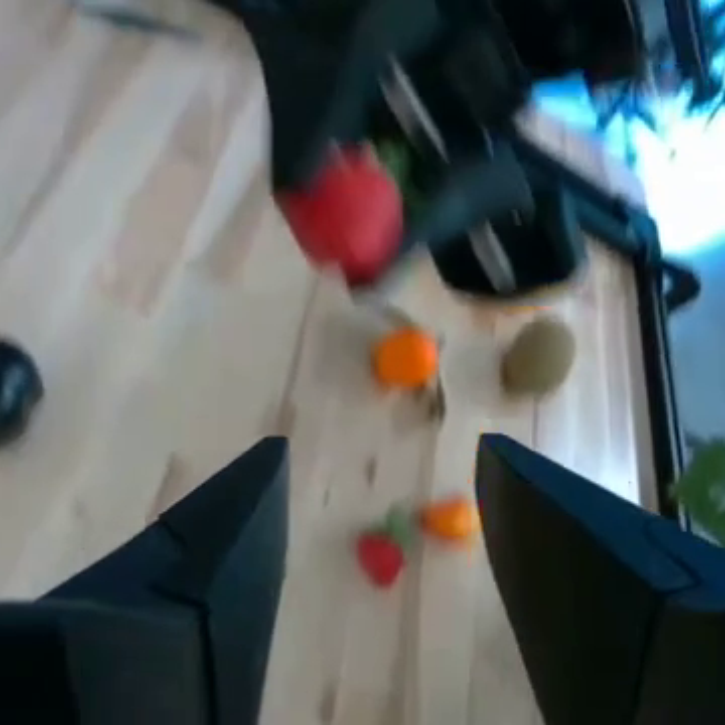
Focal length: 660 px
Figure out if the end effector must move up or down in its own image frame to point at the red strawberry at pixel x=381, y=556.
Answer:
Should be down.
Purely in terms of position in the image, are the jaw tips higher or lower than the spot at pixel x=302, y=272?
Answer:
The jaw tips are lower in the image.
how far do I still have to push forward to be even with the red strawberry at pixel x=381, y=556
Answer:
9.0 inches from the fingertips.
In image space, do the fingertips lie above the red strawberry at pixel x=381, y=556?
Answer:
Yes.
